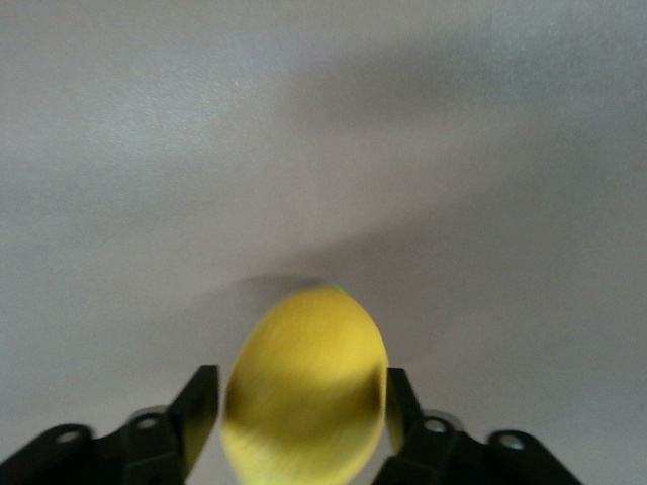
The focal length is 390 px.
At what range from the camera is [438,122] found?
175mm

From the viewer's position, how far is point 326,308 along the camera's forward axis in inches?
6.15

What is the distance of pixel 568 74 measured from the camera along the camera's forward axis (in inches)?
6.64

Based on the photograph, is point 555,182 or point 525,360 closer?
point 555,182

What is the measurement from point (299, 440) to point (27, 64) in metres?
0.190

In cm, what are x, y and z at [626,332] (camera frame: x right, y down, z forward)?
(16.1, 4.6, 20.8)

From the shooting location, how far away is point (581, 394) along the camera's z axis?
0.220 metres

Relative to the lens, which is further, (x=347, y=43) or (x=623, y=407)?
(x=623, y=407)

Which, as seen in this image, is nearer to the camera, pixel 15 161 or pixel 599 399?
pixel 15 161

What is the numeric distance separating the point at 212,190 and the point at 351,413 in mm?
115

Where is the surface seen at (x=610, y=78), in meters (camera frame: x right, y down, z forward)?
(0.123, -0.073, 0.169)

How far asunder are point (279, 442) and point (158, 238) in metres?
0.113

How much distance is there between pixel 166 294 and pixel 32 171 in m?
0.083

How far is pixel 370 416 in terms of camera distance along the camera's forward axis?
144 mm

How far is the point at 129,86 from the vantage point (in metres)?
0.170

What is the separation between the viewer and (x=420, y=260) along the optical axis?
0.195m

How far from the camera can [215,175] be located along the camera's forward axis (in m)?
0.181

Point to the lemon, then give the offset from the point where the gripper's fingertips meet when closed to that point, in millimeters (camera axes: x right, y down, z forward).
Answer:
[304,388], offset (3, -13, -28)
